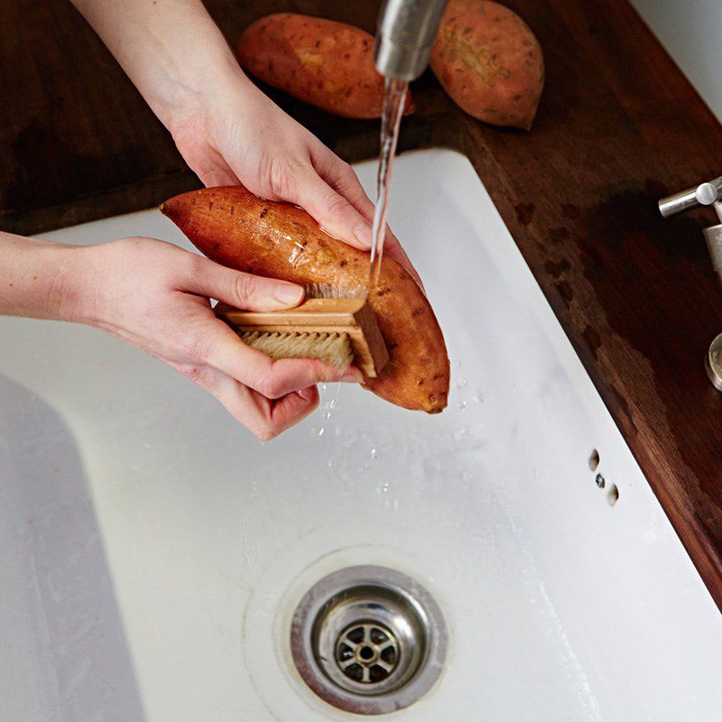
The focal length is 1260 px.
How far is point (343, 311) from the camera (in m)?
0.614
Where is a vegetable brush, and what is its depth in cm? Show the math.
Location: (314, 332)
Opposite edges: (217, 314), (383, 341)
Size in the image = √((383 - 217)² + (341 - 314)²) = 168 px
Real size ≈ 8.4 cm
Distance = focal length × real size / size in the image = 1260 × 8.4 / 168 = 63.0 cm
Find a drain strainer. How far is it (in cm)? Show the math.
Location: (368, 640)
Opposite edges: (292, 622), (442, 658)
Size in the image = √((442 - 292)² + (658 - 622)²) = 154 px
Real size ≈ 9.6 cm
Distance = focal length × real size / size in the image = 1260 × 9.6 / 154 = 78.5 cm
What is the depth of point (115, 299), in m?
0.682
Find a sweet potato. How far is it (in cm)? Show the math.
Location: (331, 264)
Opposite edges: (193, 191), (448, 370)
Size in the image = √((448 - 193)² + (370 - 191)²) = 312 px
Real size ≈ 16.6 cm
Distance = focal length × real size / size in the image = 1260 × 16.6 / 312 = 67.0 cm
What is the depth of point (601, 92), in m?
0.845
